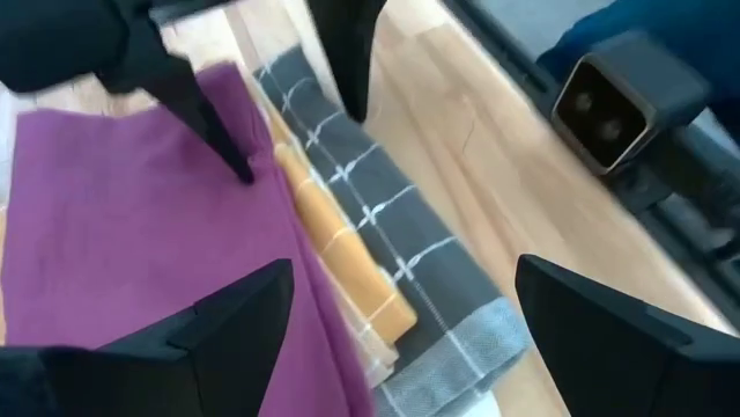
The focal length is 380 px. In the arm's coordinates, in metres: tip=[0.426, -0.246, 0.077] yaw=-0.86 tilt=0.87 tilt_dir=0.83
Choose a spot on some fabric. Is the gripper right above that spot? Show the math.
Fabric: pixel (466, 342)
Spot straight below the gripper: (415, 319)
Error right in the image ≈ 0.019 m
Error up in the image ≈ -0.010 m
Image right, in the arm's axes = (cos(yaw), sin(yaw)) = (cos(-0.86), sin(-0.86)) = (0.652, -0.758)
Image up, in the arm's axes = (-sin(yaw), cos(yaw)) = (0.758, 0.652)
Move = error right × image right + error up × image up = 0.019 × (0.652, -0.758) + (-0.010) × (0.758, 0.652) = (0.005, -0.021) m
New position = tip + move = (0.426, -0.246) + (0.005, -0.021) = (0.431, -0.267) m
Length of the move = √(0.005² + (-0.021)²) = 0.022 m
Lined up (within 0.02 m)? 0.022 ≥ 0.02, so no
